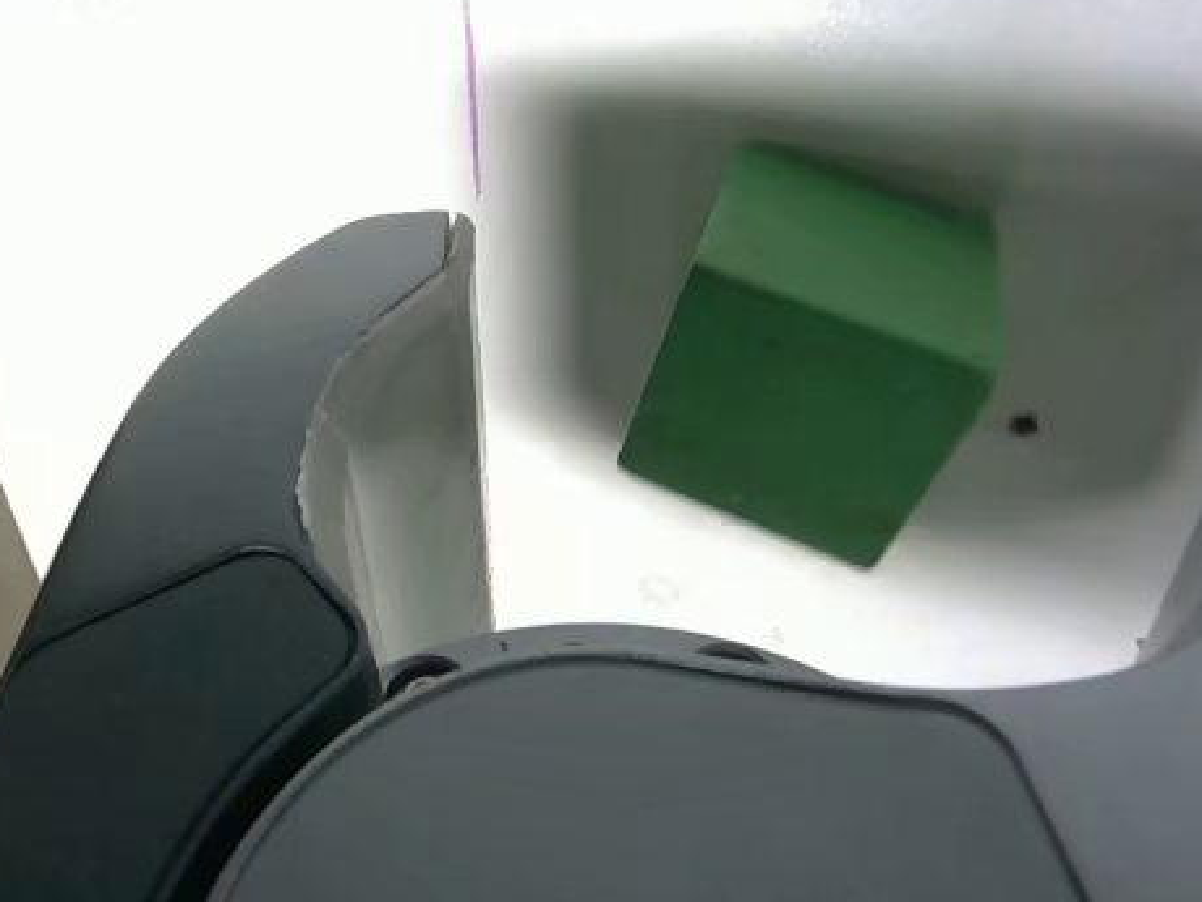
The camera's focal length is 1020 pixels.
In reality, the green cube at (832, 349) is 1.6 inches wide.
